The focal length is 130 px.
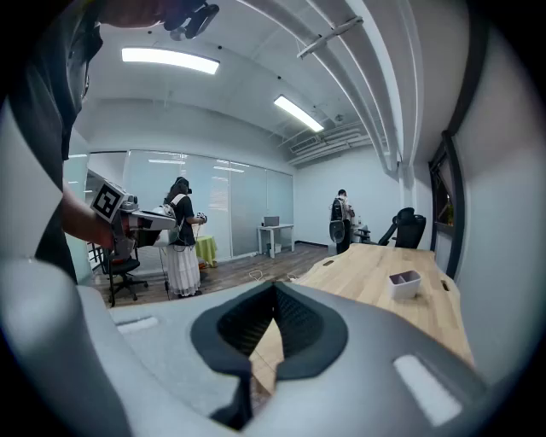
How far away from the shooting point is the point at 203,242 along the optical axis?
181.1 centimetres

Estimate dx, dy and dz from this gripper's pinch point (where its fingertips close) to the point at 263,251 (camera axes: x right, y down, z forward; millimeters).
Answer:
(-297, 871, 3370)

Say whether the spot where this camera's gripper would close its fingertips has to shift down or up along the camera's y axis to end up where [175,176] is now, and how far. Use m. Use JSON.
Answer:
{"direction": "up", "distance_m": 0.903}

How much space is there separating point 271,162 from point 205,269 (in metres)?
3.376

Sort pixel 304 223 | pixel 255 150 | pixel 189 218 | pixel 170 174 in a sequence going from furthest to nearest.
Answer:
pixel 304 223
pixel 255 150
pixel 170 174
pixel 189 218

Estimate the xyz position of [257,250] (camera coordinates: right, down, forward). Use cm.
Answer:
(-46.9, 90.0, 347.0)

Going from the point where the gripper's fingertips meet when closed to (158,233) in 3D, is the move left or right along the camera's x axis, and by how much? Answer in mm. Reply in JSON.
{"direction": "left", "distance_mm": 274}

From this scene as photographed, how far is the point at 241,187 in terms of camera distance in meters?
3.178

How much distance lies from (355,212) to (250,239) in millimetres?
2877

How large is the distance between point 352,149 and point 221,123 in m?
3.563

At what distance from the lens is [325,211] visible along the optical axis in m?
3.719

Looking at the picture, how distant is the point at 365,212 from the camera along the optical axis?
9.417 feet

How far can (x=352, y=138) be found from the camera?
263.0 cm

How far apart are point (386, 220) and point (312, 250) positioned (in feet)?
7.066

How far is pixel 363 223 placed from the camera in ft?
9.549

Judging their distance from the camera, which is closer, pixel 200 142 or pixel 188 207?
pixel 188 207

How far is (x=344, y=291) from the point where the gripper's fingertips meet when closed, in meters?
0.539

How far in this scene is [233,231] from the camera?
304.3 cm

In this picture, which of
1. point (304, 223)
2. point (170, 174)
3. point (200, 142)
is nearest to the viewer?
point (170, 174)

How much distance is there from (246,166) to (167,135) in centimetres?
202.5

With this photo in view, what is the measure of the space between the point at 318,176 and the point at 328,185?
47.1 centimetres

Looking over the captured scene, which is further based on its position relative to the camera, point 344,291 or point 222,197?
point 222,197

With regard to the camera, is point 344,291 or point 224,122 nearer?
point 344,291

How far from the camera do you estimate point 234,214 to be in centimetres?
305.7

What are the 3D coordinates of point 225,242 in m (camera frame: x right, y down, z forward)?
(-1.150, 0.591, 2.910)

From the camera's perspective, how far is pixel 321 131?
10.037 ft

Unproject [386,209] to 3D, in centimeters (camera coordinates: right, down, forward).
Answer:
(266.0, -19.8, 246.5)
